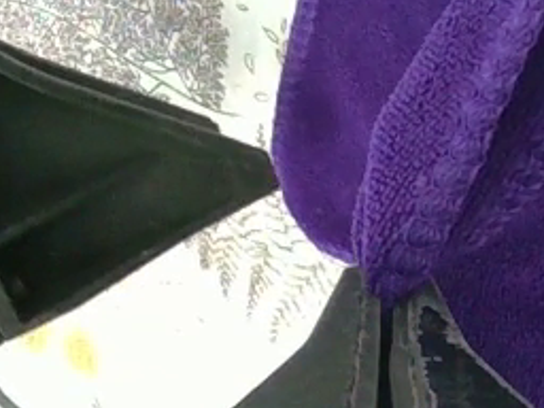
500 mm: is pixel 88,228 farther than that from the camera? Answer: No
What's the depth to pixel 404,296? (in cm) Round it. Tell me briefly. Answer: Looking through the camera, pixel 404,296 is about 13 cm away.
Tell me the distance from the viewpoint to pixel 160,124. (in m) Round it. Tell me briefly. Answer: Pixel 160,124 appears at a camera distance of 0.23 m.
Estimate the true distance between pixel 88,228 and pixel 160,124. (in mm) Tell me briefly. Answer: The distance separating pixel 88,228 and pixel 160,124 is roughly 31 mm.
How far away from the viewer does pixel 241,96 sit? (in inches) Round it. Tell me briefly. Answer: From the lens, pixel 241,96 is about 13 in away.
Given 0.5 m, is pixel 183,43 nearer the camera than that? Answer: Yes
